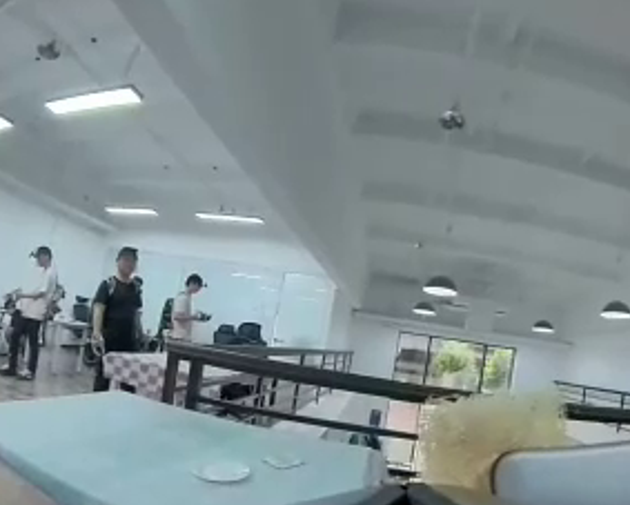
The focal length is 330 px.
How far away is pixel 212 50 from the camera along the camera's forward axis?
145.1 centimetres

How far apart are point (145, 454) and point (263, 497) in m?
0.378

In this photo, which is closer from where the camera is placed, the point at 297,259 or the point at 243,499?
the point at 243,499

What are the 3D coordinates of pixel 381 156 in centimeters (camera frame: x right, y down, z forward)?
(81.9, -125.1, 431.7)

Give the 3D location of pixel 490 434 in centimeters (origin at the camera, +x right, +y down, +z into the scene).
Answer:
(7.2, 7.6, 11.3)

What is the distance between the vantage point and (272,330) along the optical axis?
542.0cm

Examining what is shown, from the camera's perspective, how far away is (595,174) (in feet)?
10.305

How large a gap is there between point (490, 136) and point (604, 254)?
3.095 meters

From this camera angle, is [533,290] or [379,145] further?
[533,290]

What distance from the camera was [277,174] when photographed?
95.29 inches

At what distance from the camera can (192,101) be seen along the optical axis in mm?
1687

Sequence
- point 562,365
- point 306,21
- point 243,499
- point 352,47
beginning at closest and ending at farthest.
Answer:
point 243,499 < point 306,21 < point 352,47 < point 562,365

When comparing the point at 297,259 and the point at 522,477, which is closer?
the point at 522,477

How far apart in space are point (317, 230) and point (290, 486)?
2.876 m

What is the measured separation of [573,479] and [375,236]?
5972 millimetres

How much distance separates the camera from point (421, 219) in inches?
205.47

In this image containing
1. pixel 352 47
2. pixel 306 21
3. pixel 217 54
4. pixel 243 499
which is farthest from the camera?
pixel 352 47

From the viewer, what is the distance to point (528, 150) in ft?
11.099

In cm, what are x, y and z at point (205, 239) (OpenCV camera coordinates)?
(-188.1, -25.6, 599.3)

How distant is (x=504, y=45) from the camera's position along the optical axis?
90.43 inches

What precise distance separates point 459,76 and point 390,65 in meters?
0.635

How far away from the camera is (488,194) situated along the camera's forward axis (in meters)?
4.341

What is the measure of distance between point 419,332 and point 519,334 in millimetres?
1977
